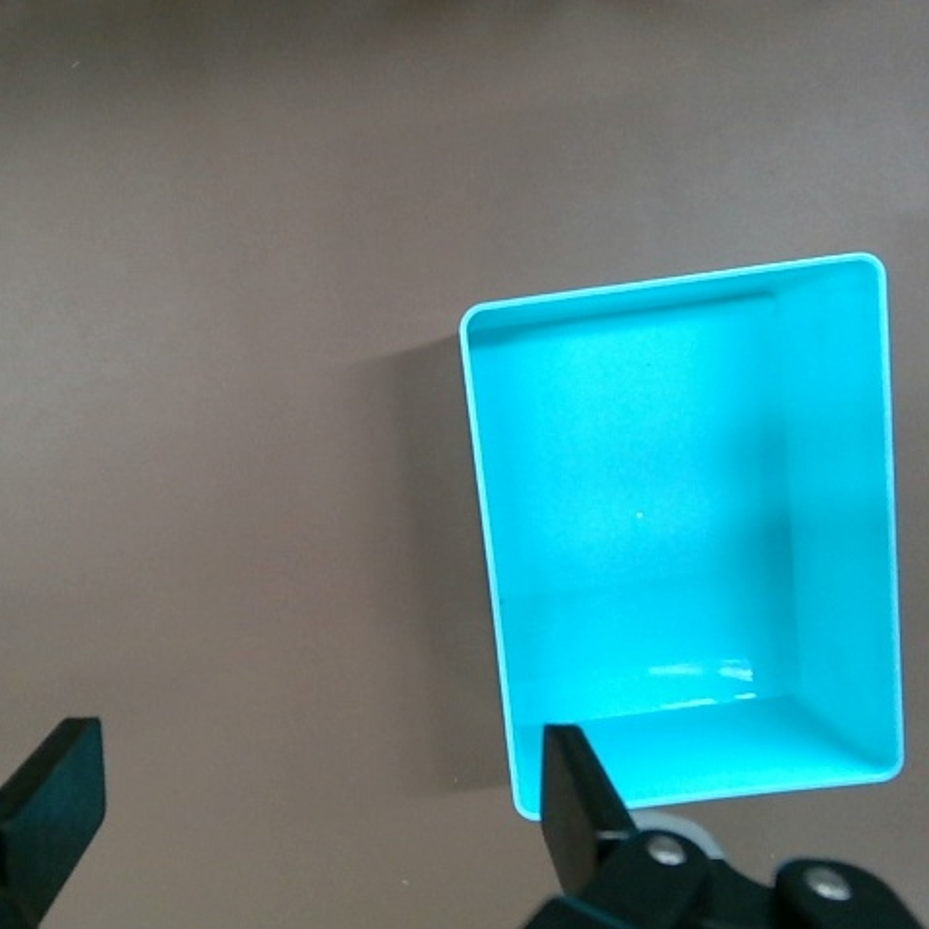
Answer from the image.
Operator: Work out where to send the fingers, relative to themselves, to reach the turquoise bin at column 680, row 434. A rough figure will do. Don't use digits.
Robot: nine inches right / two inches up / fifteen inches forward
